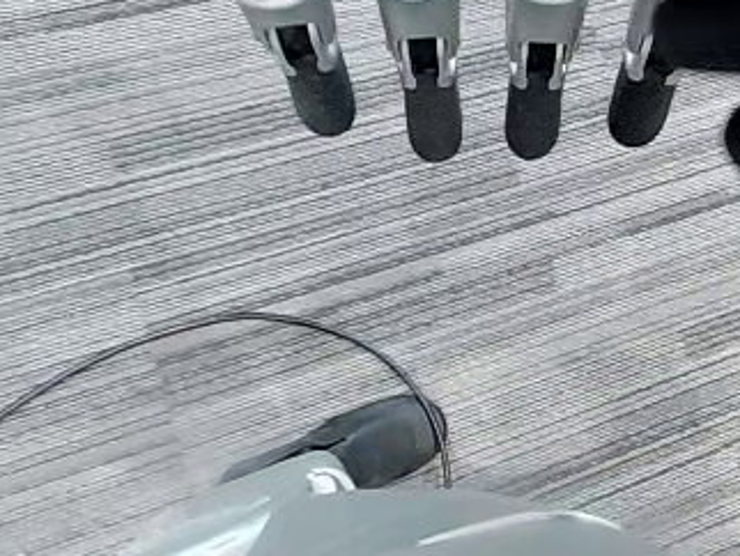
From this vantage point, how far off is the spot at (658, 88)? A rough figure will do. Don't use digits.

Seventeen centimetres.

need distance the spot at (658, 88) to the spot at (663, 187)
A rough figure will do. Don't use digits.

Forty-seven centimetres.

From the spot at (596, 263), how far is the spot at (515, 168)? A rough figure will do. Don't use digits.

Ten centimetres.

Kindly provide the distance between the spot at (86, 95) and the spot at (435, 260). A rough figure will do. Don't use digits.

Thirty centimetres.

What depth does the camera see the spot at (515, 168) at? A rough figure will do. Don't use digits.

Fifty-nine centimetres.

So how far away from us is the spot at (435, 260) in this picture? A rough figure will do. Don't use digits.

Fifty-eight centimetres.

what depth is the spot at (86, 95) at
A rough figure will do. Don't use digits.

Fifty-eight centimetres.

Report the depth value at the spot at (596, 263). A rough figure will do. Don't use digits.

Fifty-nine centimetres.

